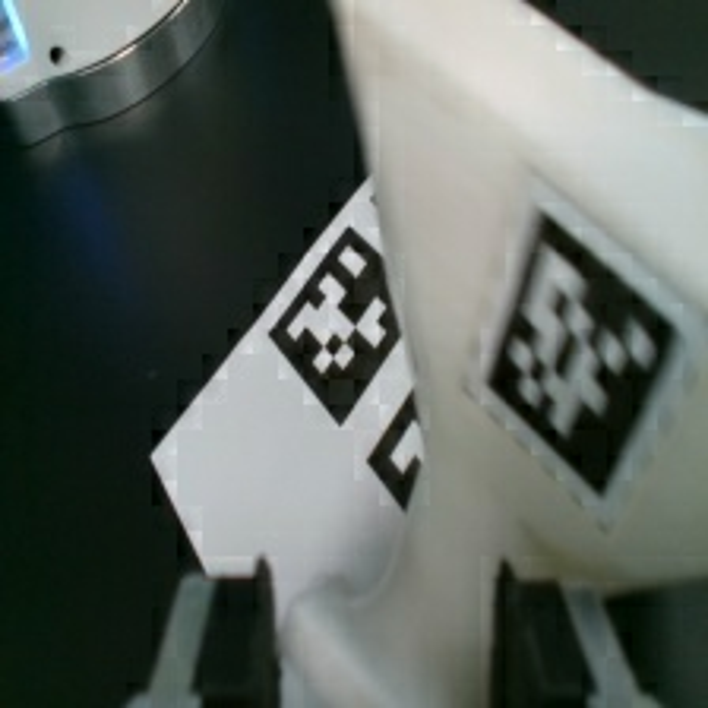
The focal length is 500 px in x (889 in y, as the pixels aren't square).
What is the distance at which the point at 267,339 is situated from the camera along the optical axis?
0.689 ft

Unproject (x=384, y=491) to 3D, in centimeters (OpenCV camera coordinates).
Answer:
(0.8, 2.7, 16.6)

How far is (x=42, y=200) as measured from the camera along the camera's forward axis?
310 millimetres

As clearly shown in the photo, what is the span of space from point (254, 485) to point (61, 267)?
16.3 centimetres

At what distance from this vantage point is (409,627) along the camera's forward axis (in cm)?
11.8

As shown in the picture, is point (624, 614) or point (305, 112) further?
point (305, 112)

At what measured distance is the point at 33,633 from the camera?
0.175m

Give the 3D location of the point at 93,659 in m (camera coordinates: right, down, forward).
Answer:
(-0.088, 0.058, 0.166)

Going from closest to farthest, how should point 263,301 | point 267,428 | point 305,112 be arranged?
point 267,428 < point 263,301 < point 305,112

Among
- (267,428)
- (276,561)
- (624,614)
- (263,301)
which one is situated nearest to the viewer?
(624,614)

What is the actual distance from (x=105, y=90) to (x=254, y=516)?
9.36 inches

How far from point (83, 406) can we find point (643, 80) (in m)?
0.262

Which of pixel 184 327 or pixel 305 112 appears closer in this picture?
pixel 184 327

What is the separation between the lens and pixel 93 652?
16.7 cm

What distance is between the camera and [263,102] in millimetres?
299

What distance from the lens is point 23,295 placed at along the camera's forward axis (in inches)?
10.62

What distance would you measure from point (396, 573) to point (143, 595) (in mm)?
96

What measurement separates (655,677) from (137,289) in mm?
229

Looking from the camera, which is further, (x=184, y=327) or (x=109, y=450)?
(x=184, y=327)

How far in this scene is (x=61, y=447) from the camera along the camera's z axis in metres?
0.212

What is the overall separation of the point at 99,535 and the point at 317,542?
8.6cm

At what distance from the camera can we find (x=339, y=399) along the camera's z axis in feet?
0.615

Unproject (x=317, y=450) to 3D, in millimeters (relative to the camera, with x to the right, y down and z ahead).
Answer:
(-15, 21, 180)
